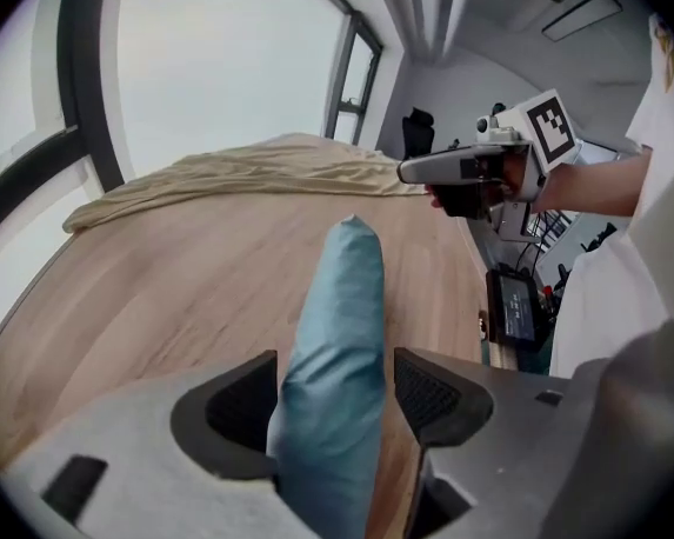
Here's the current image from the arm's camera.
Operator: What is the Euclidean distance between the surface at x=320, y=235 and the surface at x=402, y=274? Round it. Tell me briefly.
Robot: They're about 0.13 m apart.
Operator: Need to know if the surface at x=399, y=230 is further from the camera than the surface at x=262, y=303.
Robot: yes
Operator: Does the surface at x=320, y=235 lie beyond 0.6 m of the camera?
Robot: no
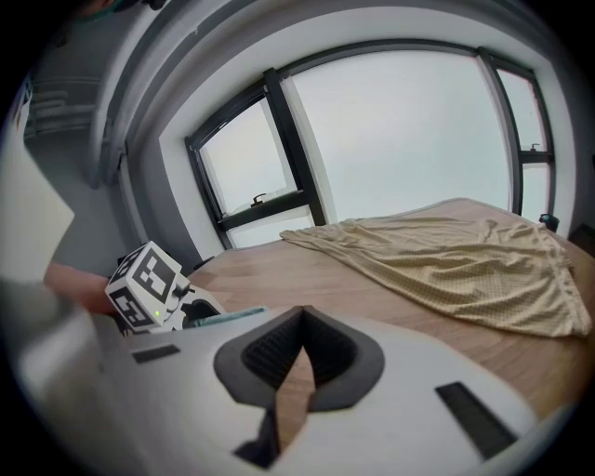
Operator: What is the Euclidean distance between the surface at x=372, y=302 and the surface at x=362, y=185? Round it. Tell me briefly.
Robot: They're about 0.82 m apart.
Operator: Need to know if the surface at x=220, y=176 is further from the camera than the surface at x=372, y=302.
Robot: yes
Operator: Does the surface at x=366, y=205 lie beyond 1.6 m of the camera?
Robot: no
